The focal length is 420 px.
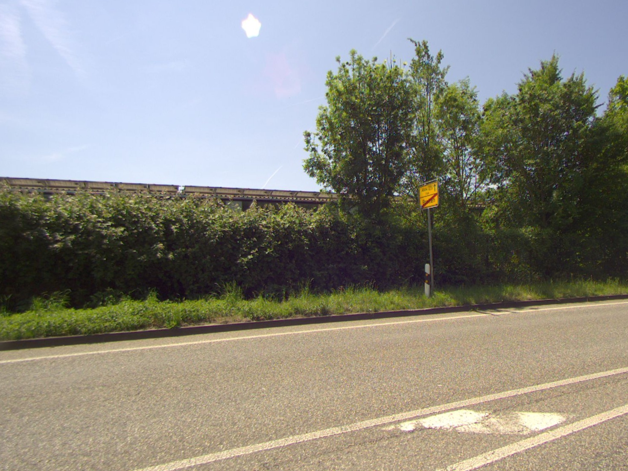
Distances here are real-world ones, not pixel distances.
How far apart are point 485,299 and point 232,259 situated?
21.3 feet

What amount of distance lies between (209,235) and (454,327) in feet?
19.6

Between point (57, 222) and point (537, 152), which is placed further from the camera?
point (537, 152)

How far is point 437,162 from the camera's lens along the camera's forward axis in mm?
14232

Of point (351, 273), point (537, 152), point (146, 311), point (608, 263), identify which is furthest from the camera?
point (608, 263)

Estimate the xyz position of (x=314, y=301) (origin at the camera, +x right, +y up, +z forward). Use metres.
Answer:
(0.01, -1.36, 8.96)

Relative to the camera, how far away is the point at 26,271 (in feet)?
31.1

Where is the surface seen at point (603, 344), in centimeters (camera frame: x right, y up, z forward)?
(442, -160, 619)

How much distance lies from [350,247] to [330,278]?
1.06m

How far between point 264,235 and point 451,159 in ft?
26.1

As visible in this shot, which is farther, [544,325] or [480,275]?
[480,275]

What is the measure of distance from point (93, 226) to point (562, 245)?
18973 mm

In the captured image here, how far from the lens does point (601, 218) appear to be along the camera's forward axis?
20.7m

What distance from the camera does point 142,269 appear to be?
9567 millimetres

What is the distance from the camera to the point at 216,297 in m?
10.2

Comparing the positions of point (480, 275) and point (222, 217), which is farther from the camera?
point (480, 275)

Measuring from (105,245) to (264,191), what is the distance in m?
17.7

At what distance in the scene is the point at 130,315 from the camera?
7426mm

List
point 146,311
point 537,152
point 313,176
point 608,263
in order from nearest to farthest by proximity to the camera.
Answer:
point 146,311 → point 313,176 → point 537,152 → point 608,263

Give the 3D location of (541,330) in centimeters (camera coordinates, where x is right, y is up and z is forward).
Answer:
(402, -162, 723)

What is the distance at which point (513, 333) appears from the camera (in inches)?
277

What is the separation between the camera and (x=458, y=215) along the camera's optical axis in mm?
15016

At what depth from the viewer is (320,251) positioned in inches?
485
